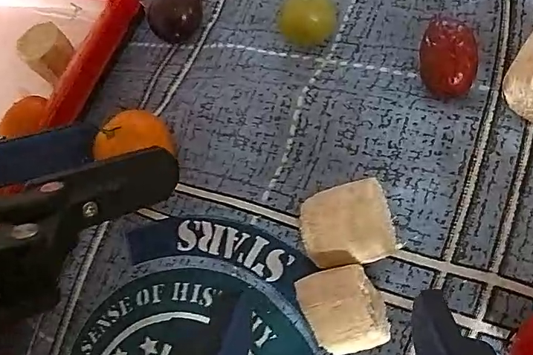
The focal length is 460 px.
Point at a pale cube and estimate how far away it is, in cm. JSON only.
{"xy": [342, 307], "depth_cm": 12.2}
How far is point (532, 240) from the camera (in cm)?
13.5
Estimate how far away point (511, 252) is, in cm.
13.5
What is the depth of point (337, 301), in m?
0.123
